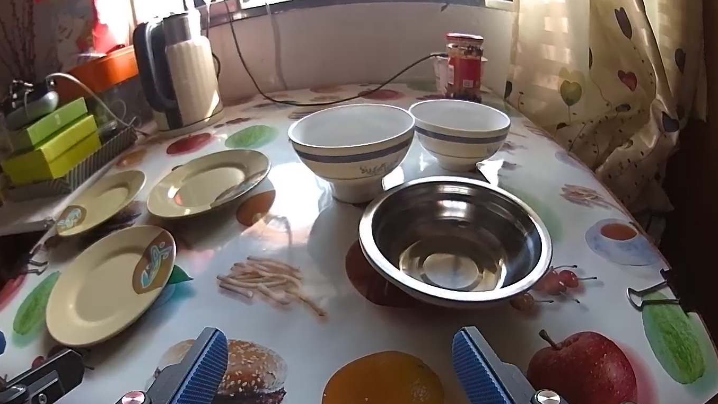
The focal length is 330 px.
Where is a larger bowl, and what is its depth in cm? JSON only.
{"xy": [366, 153], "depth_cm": 23.6}
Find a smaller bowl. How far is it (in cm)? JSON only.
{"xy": [457, 131], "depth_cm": 27.4}
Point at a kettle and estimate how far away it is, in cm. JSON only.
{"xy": [177, 74], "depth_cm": 47.9}
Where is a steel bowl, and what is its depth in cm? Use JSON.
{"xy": [457, 242], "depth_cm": 23.6}
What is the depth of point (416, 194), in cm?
24.6
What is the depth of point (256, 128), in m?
0.507
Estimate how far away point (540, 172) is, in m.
0.320
